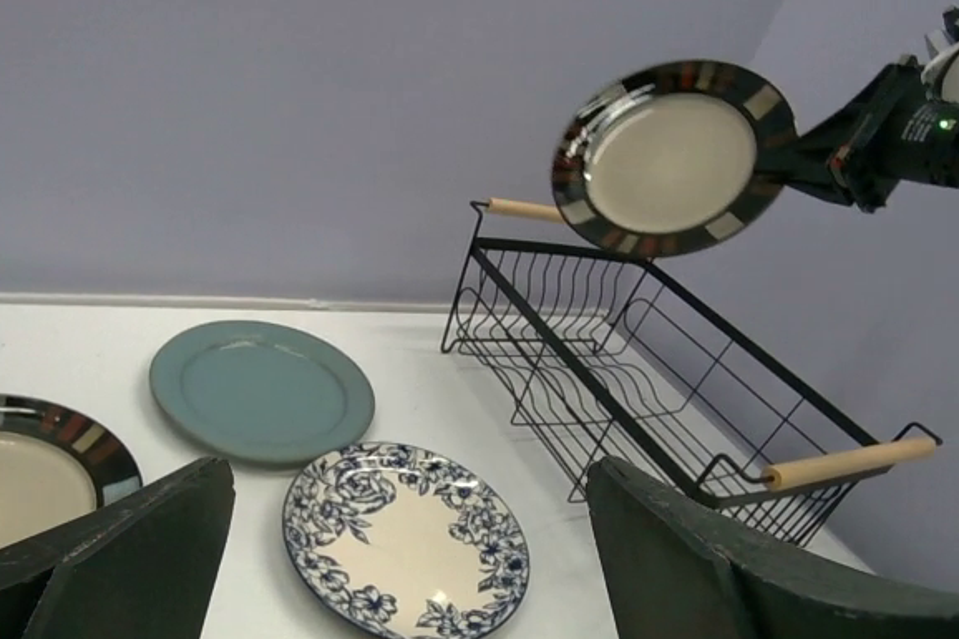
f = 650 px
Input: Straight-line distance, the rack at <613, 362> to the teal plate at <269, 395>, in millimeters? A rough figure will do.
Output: 539
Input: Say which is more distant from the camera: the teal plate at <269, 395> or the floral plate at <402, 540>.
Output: teal plate
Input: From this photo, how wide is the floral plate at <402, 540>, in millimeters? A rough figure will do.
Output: 212
